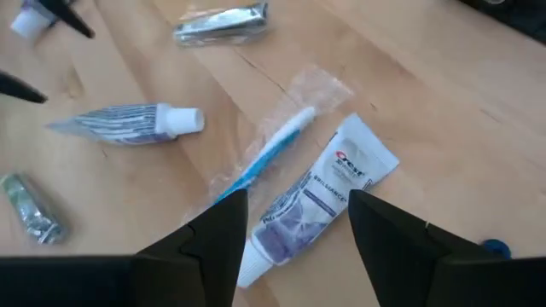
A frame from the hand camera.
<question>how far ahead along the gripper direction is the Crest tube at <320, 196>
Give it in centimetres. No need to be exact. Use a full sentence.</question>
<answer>The fingertips would come level with the Crest tube at <320, 196> after a forward move of 2 centimetres.</answer>
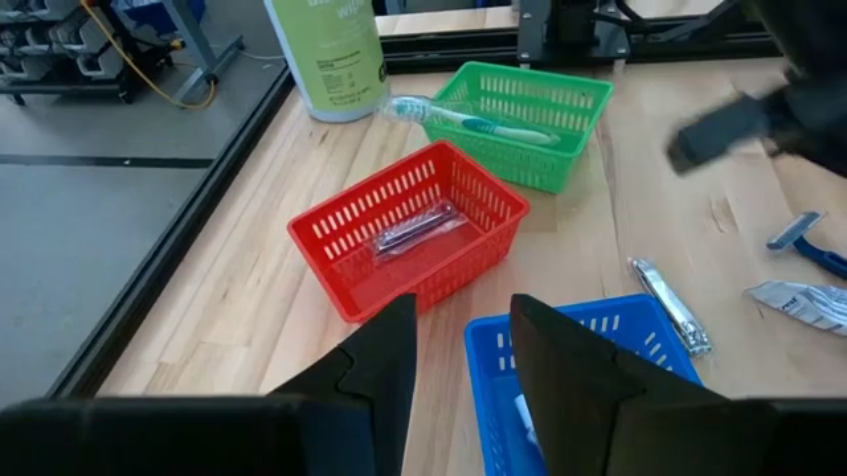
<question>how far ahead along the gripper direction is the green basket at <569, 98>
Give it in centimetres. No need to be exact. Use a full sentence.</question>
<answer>The fingertips would come level with the green basket at <569, 98> after a forward move of 34 centimetres.</answer>
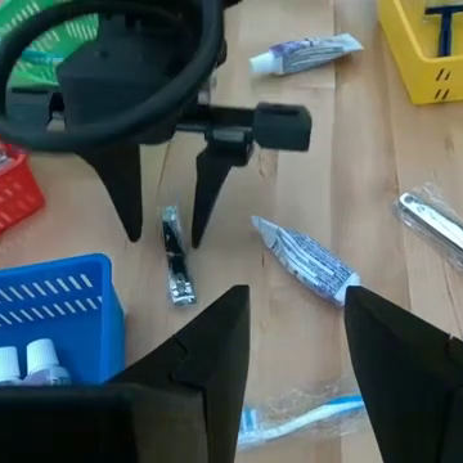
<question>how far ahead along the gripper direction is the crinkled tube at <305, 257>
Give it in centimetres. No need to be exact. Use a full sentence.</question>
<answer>The fingertips would come level with the crinkled tube at <305, 257> after a forward move of 15 centimetres.</answer>
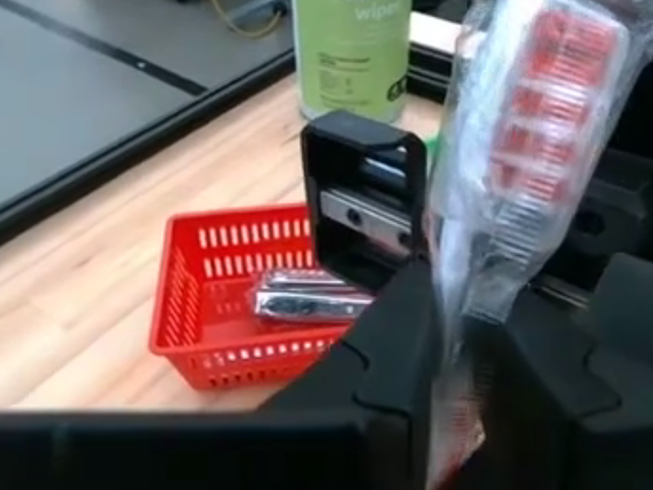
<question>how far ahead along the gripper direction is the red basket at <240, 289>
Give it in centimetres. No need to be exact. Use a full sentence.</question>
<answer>The fingertips would come level with the red basket at <240, 289> after a forward move of 28 centimetres.</answer>
